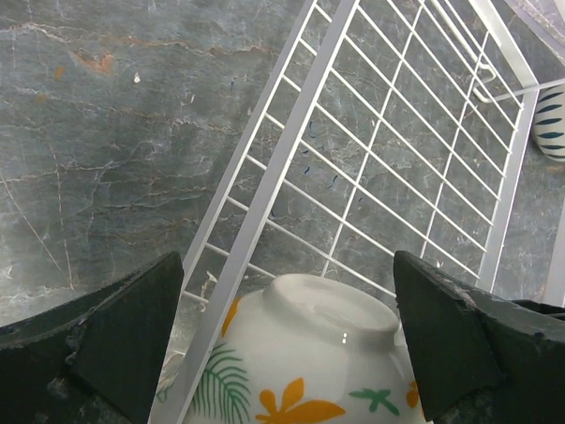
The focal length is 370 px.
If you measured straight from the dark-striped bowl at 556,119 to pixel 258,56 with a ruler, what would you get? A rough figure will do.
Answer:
38 centimeters.
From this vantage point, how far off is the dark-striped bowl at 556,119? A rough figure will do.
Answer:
42 centimeters.
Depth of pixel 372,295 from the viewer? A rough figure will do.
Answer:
31 centimeters.
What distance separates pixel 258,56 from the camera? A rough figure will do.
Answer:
25 centimeters.
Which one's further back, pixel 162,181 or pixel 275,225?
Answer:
Pixel 275,225.
